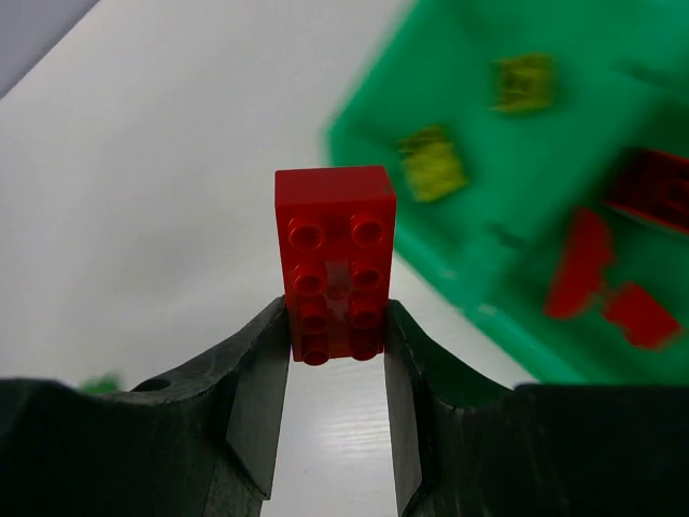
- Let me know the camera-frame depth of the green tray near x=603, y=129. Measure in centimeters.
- 18.3 centimeters
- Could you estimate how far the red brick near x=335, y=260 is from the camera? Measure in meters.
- 0.116 meters
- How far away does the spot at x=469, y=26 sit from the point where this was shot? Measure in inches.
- 9.8 inches
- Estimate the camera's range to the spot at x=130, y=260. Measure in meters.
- 0.472 meters
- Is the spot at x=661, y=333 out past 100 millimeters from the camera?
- Yep
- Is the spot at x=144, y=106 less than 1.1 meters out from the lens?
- Yep
